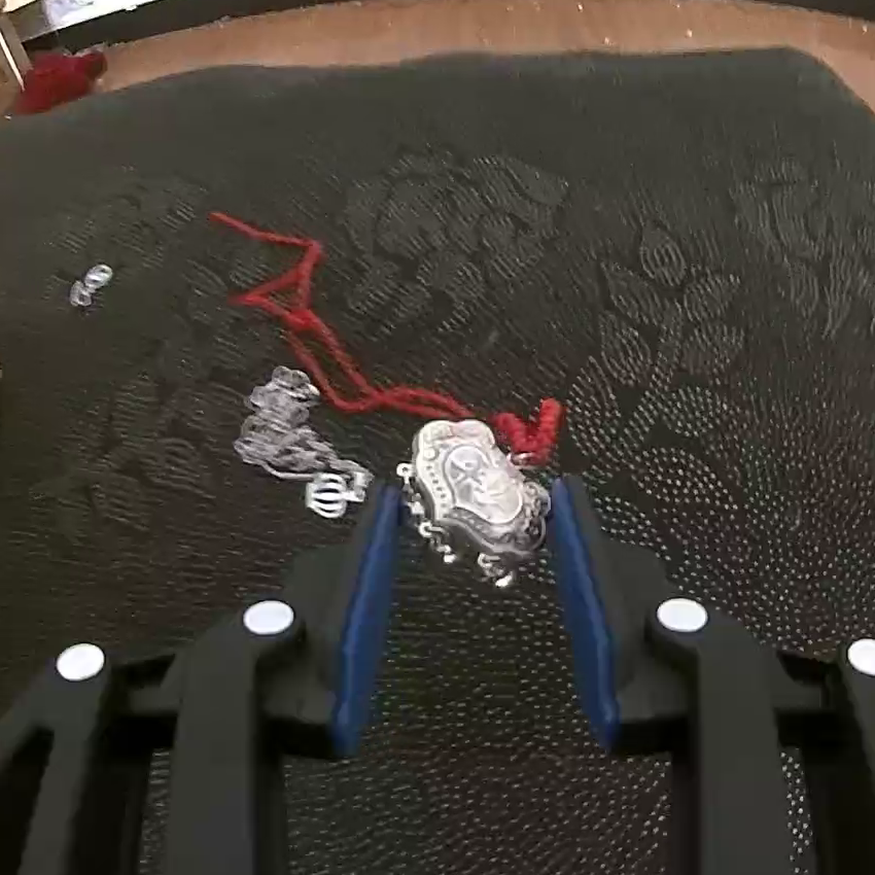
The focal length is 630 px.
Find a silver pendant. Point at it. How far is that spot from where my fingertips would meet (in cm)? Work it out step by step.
Where the fingertips would meet: pixel (483, 517), depth ≈ 12.9 cm
Silver pendant: pixel (470, 498), depth ≈ 11.5 cm
Forward = object depth − fingertip depth = 11.5 − 12.9 = -1.4 cm
Right of the fingertips ≈ -0.2 cm
Down from the fingertips ≈ -0.8 cm
Distance = √(forward² + right² + down²) = √((-1.4)² + (-0.2)² + (-0.8)²) = 1.6 cm
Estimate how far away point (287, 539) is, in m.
0.18
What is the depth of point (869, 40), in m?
1.20
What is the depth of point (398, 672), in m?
0.15
